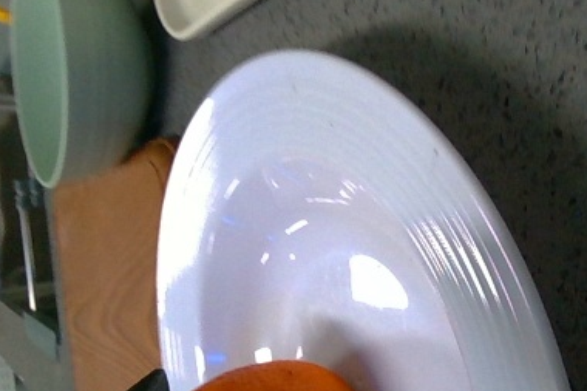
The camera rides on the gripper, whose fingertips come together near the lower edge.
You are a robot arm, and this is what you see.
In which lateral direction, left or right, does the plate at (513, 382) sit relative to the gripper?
With respect to the fingers, the plate at (513, 382) is located on the right.
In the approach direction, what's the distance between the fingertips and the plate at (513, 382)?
Looking down the gripper's axis, the fingertips are behind the plate at (513, 382) by 1.6 cm.
